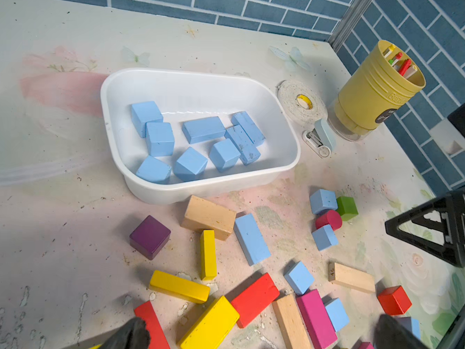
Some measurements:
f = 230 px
**Question:** Given the gripper's current pointing direction, how far ahead of the fingertips is the white tub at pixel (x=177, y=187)? Answer in mm. Digits only.
**Answer:** 159

**Question:** How much reach is still needed along the approach axis to get level with the pale oblong gadget? Answer in mm. Digits only.
**Answer:** 368

**Question:** Approach-axis distance from fingertips to the long brick, please. Answer in mm. Digits only.
**Answer:** 181

